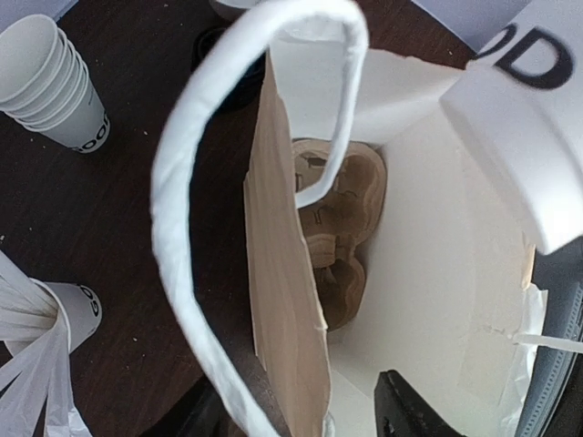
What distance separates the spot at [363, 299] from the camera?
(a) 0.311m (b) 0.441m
a
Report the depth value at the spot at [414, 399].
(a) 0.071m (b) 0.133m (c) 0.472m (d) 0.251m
a
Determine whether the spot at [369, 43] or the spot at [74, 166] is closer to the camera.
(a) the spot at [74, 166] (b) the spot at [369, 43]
a
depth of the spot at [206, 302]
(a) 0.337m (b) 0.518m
a
